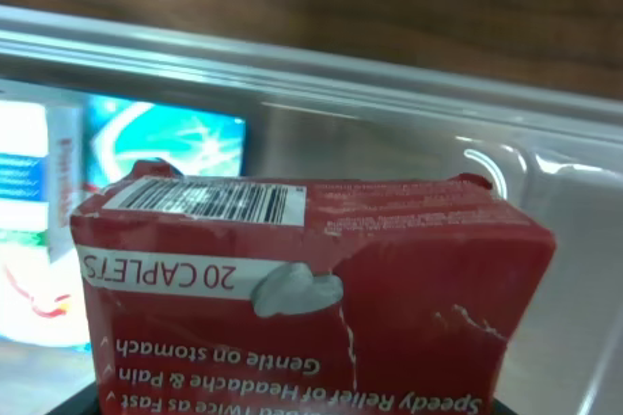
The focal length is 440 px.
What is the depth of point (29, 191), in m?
0.136
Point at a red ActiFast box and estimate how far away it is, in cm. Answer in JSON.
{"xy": [306, 304], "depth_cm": 6.2}
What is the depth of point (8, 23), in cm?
17.1
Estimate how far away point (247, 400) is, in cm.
6.7
